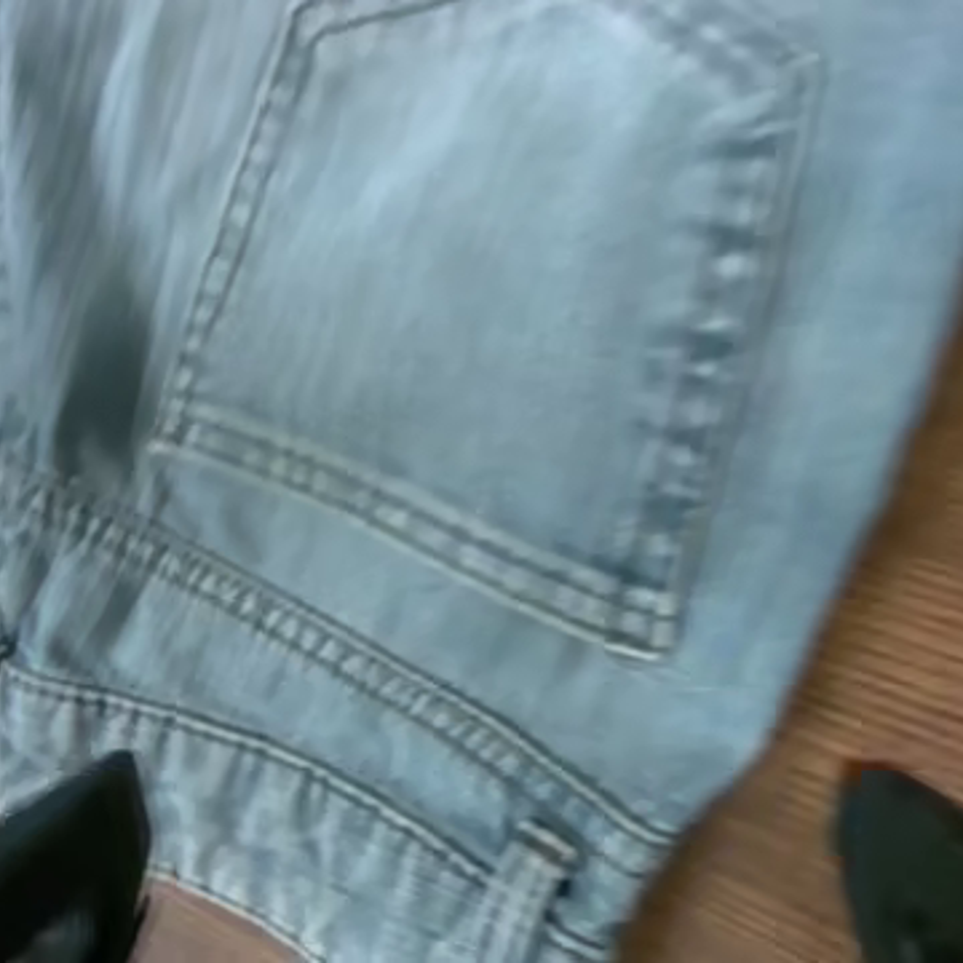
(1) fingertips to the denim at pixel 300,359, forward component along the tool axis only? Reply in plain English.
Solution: The denim at pixel 300,359: 5.3 inches.
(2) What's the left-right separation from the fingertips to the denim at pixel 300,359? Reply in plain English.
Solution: Maybe 2.1 inches left.
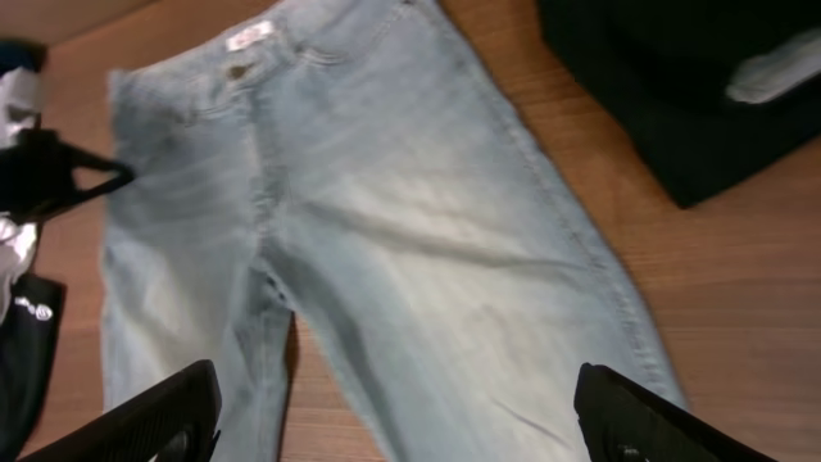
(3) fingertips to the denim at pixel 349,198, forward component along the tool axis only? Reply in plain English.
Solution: The denim at pixel 349,198: 10.9 inches.
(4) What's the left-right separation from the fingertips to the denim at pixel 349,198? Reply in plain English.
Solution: Maybe 2.1 inches left.
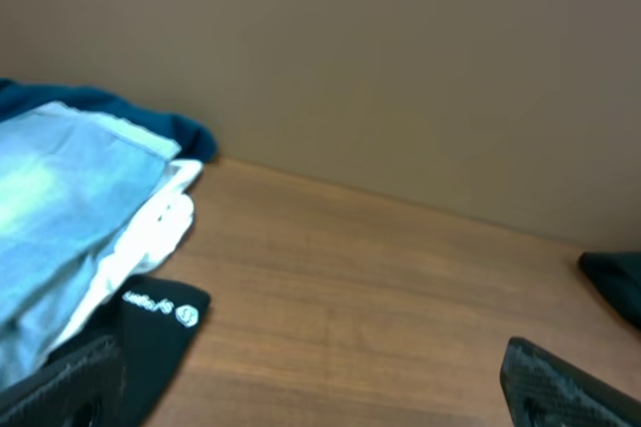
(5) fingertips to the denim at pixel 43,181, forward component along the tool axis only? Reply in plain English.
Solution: The denim at pixel 43,181: 11.2 inches.
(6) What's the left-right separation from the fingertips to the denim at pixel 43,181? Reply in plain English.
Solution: Maybe 10.5 inches left.
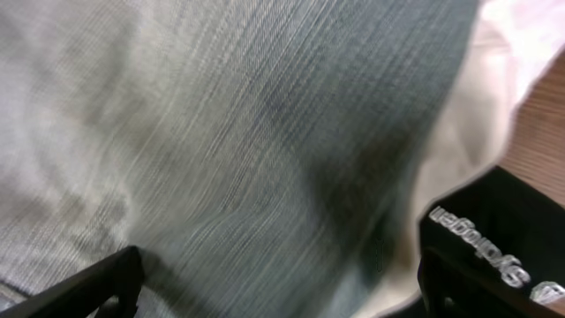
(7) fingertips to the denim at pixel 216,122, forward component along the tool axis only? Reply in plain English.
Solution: The denim at pixel 216,122: 0.4 inches.
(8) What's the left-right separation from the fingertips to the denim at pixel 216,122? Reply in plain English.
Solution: Maybe 0.7 inches left.
